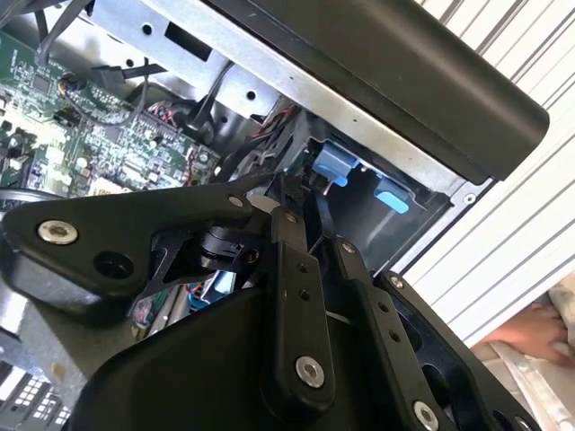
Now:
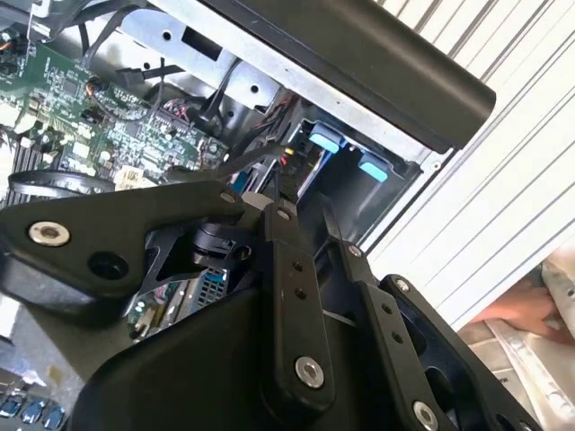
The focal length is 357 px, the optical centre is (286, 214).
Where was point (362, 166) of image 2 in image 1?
[379, 195]
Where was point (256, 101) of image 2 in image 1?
[253, 110]
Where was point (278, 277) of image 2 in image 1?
on the gripper
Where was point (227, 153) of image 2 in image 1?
[219, 166]
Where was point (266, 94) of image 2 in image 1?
[264, 102]
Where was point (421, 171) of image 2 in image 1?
[451, 204]
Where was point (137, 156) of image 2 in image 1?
[118, 164]
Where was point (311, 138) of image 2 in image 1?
[318, 161]
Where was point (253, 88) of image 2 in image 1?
[250, 94]
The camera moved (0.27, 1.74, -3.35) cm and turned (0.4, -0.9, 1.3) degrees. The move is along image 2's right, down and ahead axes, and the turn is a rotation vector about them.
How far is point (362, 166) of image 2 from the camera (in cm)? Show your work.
In image 1: (379, 195)
Lens distortion: small
With the camera's turn undone = (379, 195) rotated by (-0.4, 0.9, -1.3) degrees = (385, 195)
Parallax in y = 195 − 166 = 29 px
Pixels from centre = 195 − 214 = -19 px
Depth = (focal length × move down − pixels from centre × move ahead) ÷ parallax = (357 × 1.74 − (-19) × (-3.35)) ÷ 29 = (621.18 − 63.65) ÷ 29 = 557.53 ÷ 29 = 19.2 cm
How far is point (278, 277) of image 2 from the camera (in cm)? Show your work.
In image 1: it moves with the camera, so can't triangulate
Depth by eye ≈ 8.4 cm
